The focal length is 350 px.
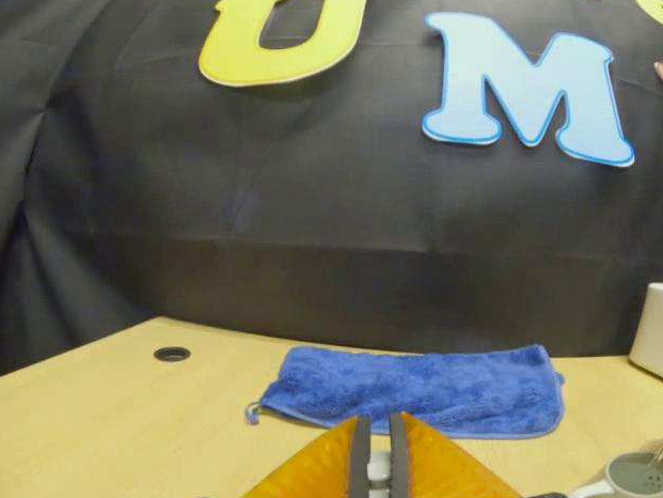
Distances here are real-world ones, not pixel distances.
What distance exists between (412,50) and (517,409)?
0.69 m

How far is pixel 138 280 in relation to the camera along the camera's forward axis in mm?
659

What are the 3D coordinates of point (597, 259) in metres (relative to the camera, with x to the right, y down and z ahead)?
(0.486, 0.014, 0.499)

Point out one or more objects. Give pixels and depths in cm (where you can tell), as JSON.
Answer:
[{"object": "small white teapot lid", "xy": [378, 493]}, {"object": "wooden table", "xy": [95, 452]}, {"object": "blue towel", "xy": [415, 388], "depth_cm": 37.8}]

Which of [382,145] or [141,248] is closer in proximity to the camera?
[382,145]

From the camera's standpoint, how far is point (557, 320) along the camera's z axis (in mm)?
529

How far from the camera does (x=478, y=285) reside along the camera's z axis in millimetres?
551

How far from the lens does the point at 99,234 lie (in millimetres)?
649

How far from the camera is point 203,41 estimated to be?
1.843 feet

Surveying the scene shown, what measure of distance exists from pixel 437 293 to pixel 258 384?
0.34 m

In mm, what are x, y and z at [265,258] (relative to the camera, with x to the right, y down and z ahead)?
(-119, 17, 611)

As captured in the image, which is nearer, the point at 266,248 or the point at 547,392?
the point at 547,392

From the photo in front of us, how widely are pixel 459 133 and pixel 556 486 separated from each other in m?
0.59

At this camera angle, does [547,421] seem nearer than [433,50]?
Yes

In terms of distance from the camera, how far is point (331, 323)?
2.017 ft

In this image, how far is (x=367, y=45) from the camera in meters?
0.55

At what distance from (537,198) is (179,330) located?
28.82 inches

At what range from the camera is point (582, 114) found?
46.9cm
